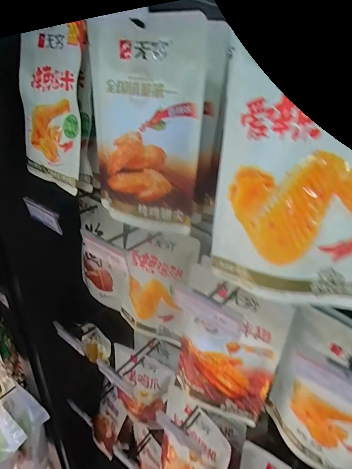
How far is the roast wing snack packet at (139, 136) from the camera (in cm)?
42.3
